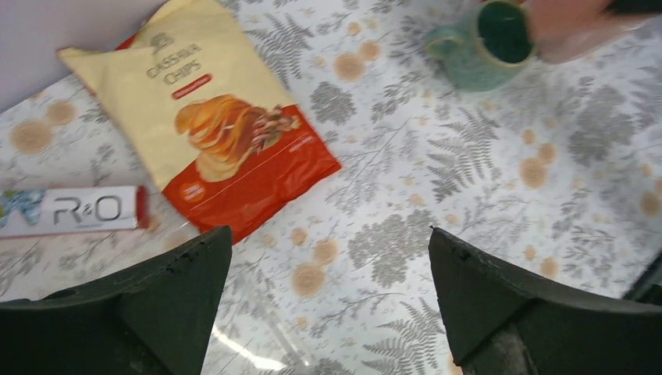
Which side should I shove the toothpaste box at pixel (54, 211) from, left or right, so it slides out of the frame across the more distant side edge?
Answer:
left
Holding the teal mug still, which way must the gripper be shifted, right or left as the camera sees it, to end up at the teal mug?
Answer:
right
